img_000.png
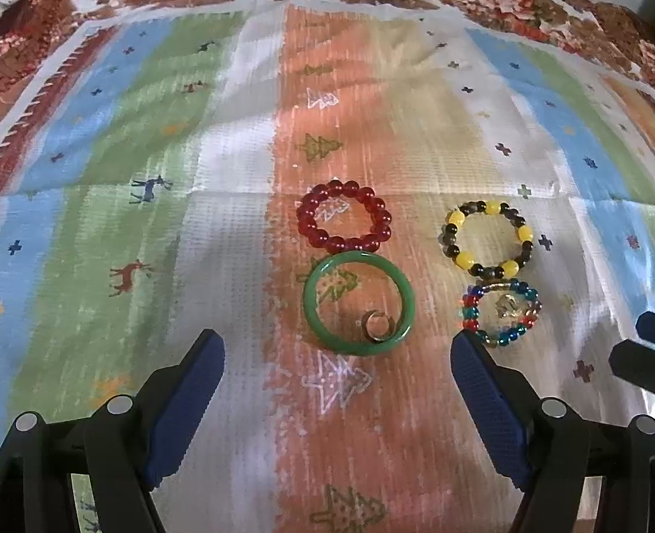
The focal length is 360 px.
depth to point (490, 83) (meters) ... 0.40
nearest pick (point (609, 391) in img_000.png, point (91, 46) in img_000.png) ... point (609, 391) in img_000.png
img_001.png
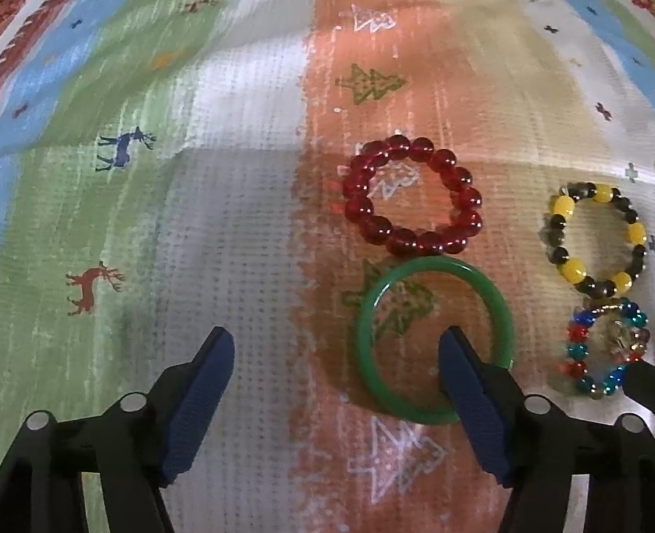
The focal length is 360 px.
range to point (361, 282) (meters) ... 0.16
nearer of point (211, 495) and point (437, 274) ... point (211, 495)
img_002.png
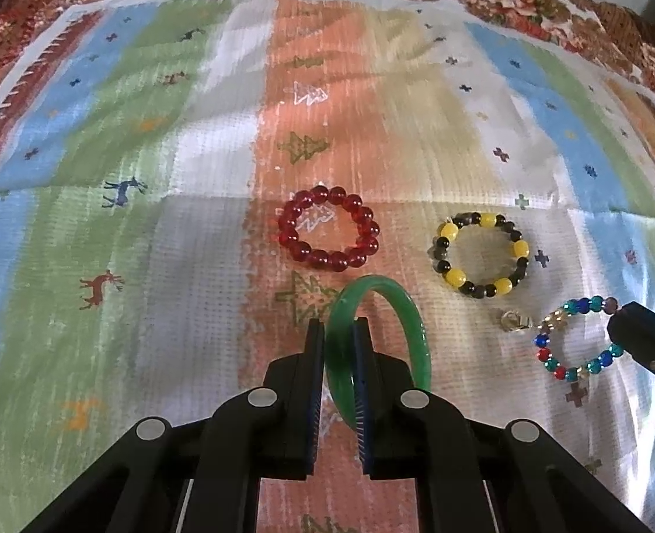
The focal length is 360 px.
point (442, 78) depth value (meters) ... 0.37
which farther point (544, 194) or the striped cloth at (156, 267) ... point (544, 194)
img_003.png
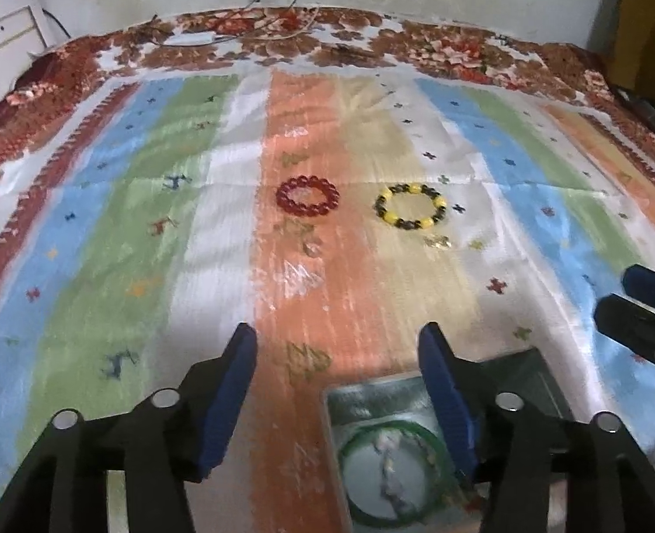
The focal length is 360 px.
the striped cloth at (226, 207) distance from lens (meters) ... 0.37
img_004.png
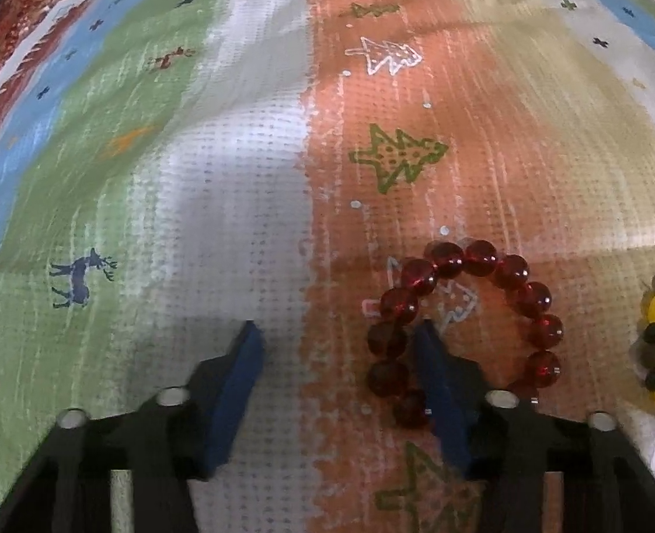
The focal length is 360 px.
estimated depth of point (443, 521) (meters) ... 0.09
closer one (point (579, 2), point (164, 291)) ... point (164, 291)
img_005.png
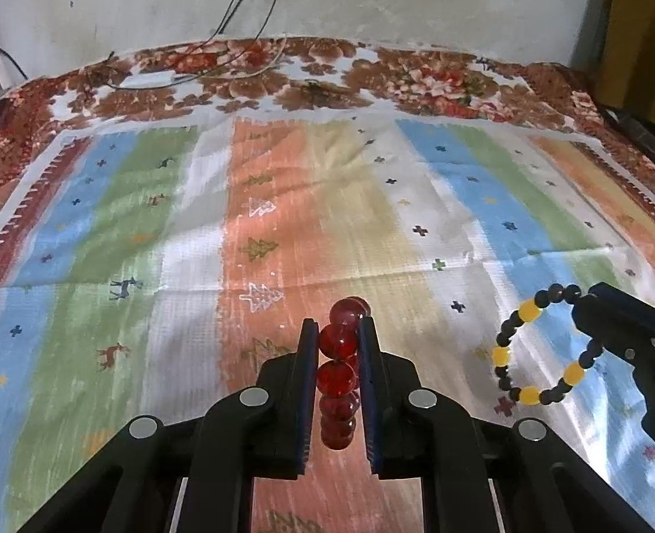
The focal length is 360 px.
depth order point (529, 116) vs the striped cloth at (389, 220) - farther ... point (529, 116)
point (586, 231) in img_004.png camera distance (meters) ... 0.12
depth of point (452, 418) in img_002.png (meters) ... 0.07
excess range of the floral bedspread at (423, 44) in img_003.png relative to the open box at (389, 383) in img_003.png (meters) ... 0.65
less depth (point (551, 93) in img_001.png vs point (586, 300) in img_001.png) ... point (586, 300) in img_001.png
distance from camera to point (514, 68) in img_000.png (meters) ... 0.45
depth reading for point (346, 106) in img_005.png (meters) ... 0.69
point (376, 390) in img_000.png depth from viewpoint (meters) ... 0.21
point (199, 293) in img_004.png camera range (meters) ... 0.13
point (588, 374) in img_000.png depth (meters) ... 0.21
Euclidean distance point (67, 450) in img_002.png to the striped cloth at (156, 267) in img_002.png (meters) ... 0.13
